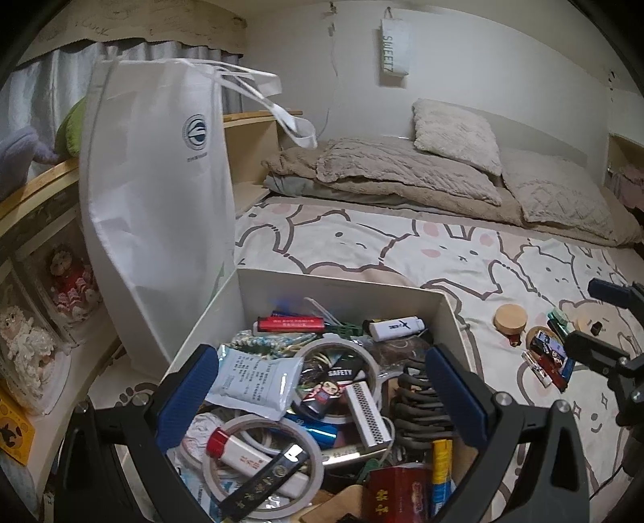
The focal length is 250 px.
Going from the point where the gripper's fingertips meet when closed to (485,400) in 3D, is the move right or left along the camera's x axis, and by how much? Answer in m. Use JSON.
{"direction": "right", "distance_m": 0.056}

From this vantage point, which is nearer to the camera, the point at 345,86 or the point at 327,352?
the point at 327,352

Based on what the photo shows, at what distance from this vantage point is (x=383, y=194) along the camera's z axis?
746mm

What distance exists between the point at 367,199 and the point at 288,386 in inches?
27.87

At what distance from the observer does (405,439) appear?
0.526 feet

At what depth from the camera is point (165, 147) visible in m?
0.188

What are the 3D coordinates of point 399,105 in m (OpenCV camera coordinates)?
(0.374, -0.795, 0.910)

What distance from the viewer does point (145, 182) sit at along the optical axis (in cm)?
18.0

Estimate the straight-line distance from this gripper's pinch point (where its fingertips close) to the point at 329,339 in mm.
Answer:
125

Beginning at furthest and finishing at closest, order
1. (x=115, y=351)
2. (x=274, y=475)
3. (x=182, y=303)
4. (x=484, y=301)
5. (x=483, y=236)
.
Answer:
1. (x=483, y=236)
2. (x=484, y=301)
3. (x=115, y=351)
4. (x=182, y=303)
5. (x=274, y=475)

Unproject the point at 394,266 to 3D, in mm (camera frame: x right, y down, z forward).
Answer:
(159, -20, 507)

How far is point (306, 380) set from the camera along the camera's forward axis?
22.5cm

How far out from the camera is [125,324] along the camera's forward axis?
0.680ft

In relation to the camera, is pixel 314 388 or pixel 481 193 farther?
pixel 481 193

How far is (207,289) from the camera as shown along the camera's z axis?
30.4 centimetres

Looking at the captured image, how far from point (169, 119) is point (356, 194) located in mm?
669

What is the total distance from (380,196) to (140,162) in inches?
28.49

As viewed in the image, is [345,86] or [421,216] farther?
[345,86]

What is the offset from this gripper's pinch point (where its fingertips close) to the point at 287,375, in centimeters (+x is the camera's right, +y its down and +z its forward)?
(-2.8, 5.2, 7.2)

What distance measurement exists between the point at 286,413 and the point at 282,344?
70 millimetres

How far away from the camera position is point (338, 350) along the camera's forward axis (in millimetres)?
252

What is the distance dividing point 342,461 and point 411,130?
1.241 meters

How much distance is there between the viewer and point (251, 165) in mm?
890

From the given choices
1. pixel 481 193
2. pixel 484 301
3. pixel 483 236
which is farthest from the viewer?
pixel 481 193

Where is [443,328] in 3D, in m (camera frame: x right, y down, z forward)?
(0.144, 0.060, 0.255)

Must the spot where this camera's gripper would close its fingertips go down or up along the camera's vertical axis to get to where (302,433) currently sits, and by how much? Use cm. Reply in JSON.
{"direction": "down", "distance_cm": 8.7}

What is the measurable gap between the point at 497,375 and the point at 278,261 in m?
0.459
